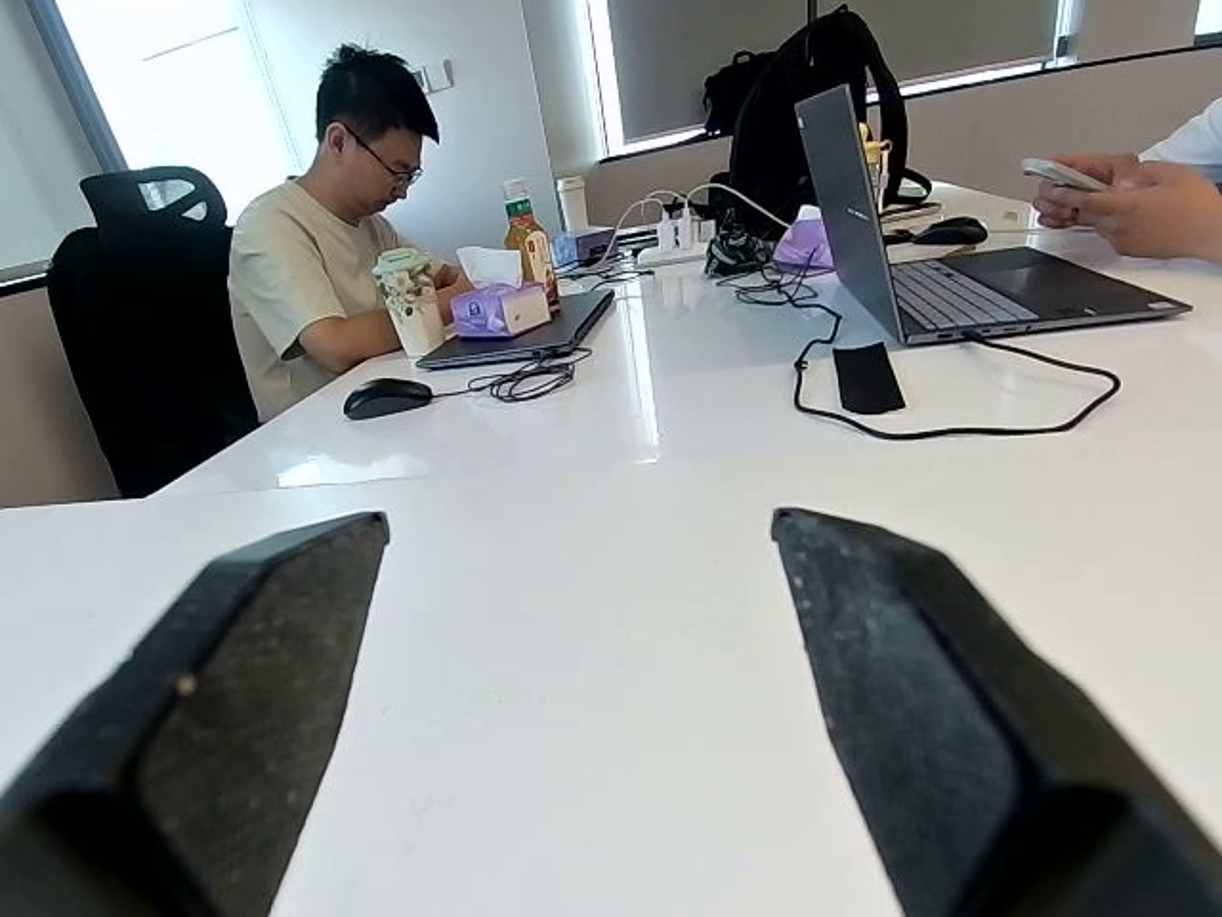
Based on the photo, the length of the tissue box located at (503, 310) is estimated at 13.9 centimeters.
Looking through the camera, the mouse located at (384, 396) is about 68.5 centimeters away.
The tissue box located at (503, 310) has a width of 6.9 centimeters.
